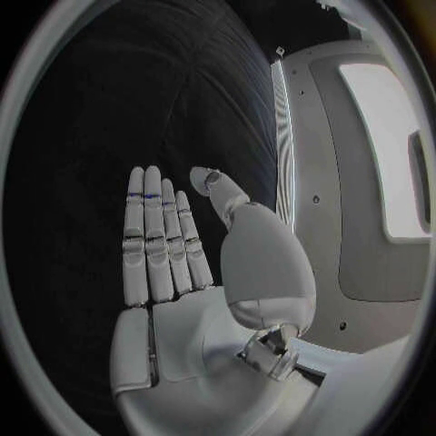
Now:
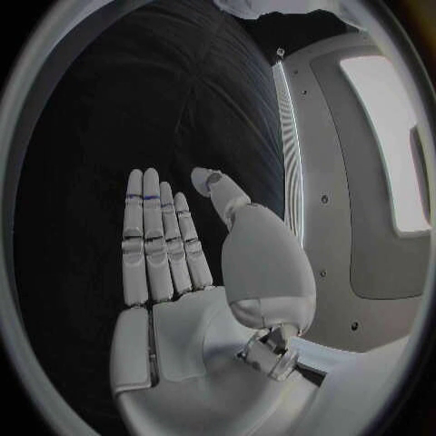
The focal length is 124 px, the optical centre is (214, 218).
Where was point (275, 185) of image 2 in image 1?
[268, 183]
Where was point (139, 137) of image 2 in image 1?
[129, 125]
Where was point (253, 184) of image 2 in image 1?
[246, 181]
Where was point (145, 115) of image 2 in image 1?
[137, 103]
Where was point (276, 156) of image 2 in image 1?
[270, 155]
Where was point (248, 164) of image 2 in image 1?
[241, 160]
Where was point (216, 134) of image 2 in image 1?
[209, 127]
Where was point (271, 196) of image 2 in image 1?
[263, 194]
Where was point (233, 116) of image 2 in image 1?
[228, 110]
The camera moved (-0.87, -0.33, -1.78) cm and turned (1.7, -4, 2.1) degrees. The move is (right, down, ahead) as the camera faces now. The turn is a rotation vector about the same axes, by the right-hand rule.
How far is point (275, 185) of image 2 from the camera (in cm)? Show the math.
Match in image 1: (268, 183)
Lens distortion: too large to triangulate
Estimated depth ≈ 109.5 cm
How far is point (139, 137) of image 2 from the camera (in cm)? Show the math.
Match in image 1: (129, 125)
Lens distortion: too large to triangulate
Estimated depth ≈ 44.1 cm
